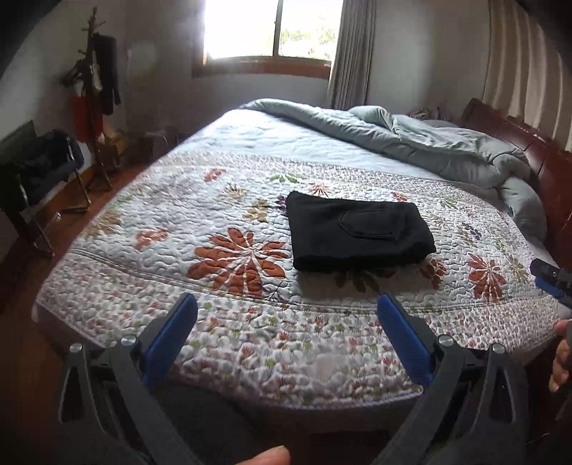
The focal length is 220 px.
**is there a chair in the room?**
yes, there's a dark chair over on the left side.

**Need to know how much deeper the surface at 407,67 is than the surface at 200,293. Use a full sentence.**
The surface at 407,67 is farther from the camera than the surface at 200,293 by 113.4 cm.

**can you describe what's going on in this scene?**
a big bed with a flower-patterned cover fills most of the view, with a folded black garment lying on it and a rumpled duvet pushed toward the back. there's a bright window behind it, and a chair and a coat stand on the left. dark gripper parts with blue pads show along the bottom.

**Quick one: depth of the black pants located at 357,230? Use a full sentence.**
Seen from the camera, the black pants located at 357,230 lie at a depth of 43.5 cm.

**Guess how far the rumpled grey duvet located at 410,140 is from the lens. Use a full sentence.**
By my estimate, the rumpled grey duvet located at 410,140 is 95.8 cm from the camera.

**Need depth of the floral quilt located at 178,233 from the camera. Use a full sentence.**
The depth at the floral quilt located at 178,233 is 42.8 cm.

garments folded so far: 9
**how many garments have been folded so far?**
9 garments

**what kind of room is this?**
a bedroom

